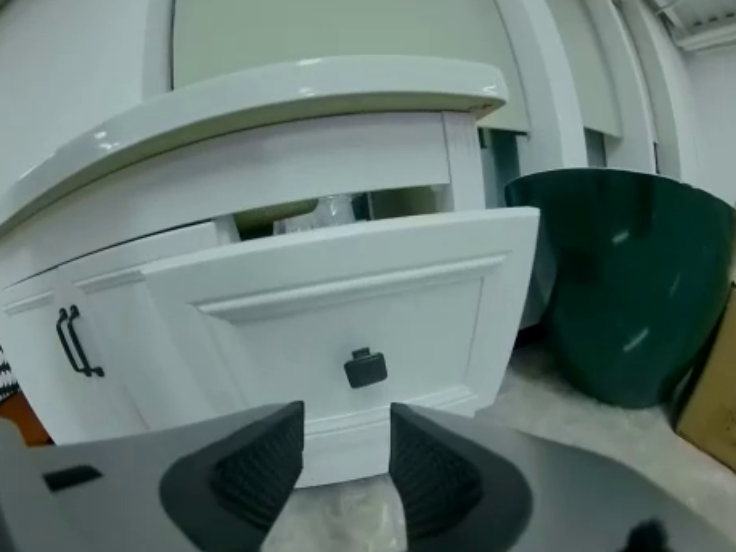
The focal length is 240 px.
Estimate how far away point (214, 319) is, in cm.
15.4
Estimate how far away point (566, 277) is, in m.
0.54
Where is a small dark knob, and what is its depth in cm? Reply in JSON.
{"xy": [365, 369], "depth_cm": 17.6}
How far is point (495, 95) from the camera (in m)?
0.22
